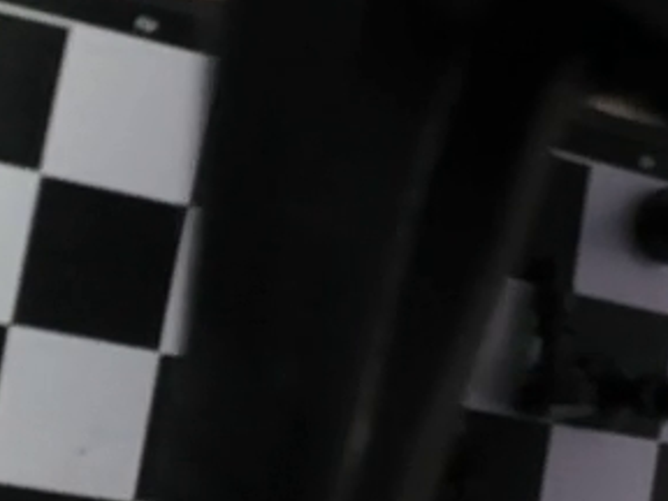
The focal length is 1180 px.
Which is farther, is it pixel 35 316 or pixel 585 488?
pixel 585 488

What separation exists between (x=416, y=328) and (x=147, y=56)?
19.8 cm

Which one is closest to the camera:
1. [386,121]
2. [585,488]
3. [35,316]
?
[386,121]

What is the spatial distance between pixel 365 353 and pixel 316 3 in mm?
18

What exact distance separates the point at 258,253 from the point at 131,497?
0.190 metres

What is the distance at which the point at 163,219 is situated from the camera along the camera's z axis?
0.247 meters

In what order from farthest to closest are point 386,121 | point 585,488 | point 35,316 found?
point 585,488 → point 35,316 → point 386,121

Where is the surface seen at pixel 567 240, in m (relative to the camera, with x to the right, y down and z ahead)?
(0.056, -0.003, 0.281)

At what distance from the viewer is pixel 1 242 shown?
0.771ft

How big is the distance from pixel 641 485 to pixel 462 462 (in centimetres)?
5.1

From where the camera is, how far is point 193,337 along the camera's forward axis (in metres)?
0.067

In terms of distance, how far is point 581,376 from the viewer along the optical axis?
28.0cm

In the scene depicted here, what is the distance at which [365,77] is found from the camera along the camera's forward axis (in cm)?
5.7

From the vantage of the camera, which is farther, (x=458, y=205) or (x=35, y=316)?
(x=35, y=316)

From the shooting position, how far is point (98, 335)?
0.241 m

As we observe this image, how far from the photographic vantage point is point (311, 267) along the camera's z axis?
0.060 m

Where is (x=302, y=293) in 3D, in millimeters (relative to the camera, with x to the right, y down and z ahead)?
(-2, 2, 61)

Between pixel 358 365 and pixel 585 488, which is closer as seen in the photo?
pixel 358 365

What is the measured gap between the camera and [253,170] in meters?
0.061

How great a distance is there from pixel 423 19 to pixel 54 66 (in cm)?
19.8

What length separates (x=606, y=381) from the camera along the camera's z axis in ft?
0.927

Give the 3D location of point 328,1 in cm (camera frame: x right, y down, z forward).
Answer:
(0.0, -1.2, 5.6)

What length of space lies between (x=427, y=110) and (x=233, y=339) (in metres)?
0.017
